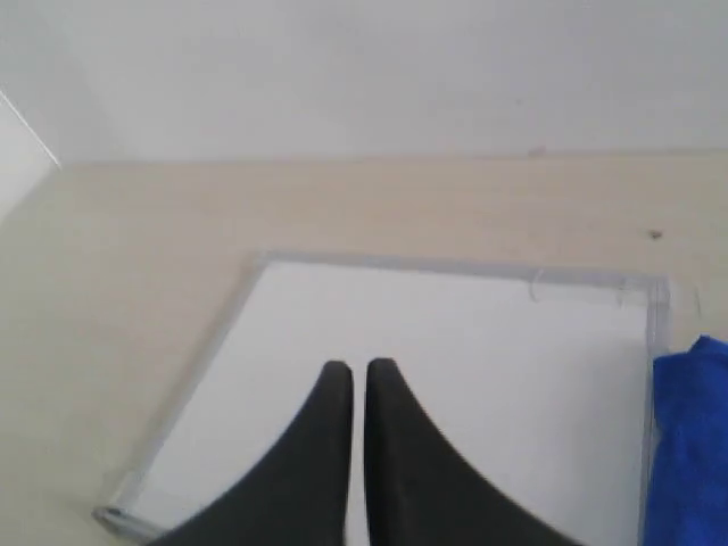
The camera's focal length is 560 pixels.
Prompt: Need to know the nearer one: point [290, 68] or point [629, 106].
Response: point [629, 106]

Prompt: Need to know the nearer one: point [176, 40] or point [386, 312].
Response: point [386, 312]

Prompt: Need to know the nearer one: point [567, 471] or point [102, 178].
Response: point [567, 471]

Prompt: So how far away from us is point [527, 333] in this picture?
Response: 46.4 cm

